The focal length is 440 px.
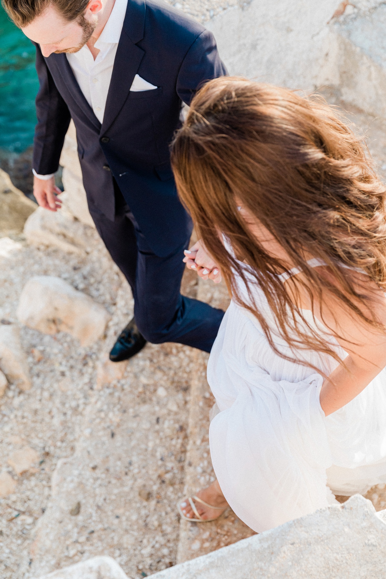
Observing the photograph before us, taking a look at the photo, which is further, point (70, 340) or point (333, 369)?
point (70, 340)

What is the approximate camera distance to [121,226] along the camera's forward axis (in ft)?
7.81

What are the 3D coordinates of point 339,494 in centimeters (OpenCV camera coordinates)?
(61, 86, 184)

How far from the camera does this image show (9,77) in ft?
22.1

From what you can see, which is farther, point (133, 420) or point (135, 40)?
point (133, 420)

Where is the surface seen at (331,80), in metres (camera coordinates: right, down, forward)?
(0.97, -1.46, 3.09)

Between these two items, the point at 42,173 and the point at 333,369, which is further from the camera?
the point at 42,173

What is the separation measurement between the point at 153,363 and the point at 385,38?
2.53 metres

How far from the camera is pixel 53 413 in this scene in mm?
2824

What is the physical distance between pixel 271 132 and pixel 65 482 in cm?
217

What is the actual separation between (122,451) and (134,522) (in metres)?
0.38

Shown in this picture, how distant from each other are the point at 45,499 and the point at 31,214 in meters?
3.11

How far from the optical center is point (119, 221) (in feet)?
7.70

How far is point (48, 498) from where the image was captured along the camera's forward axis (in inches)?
99.2

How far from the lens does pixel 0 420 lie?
108 inches

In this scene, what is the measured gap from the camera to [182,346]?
2.85m

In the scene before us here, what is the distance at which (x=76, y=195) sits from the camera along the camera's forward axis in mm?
3422

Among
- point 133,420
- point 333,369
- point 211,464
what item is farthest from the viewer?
point 133,420

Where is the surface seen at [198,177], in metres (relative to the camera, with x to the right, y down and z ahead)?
(0.01, -0.31, 1.21)

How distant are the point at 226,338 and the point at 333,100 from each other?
83.5 inches

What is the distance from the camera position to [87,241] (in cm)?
348

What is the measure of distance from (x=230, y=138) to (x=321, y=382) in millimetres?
913

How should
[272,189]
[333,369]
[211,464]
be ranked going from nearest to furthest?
[272,189] → [333,369] → [211,464]
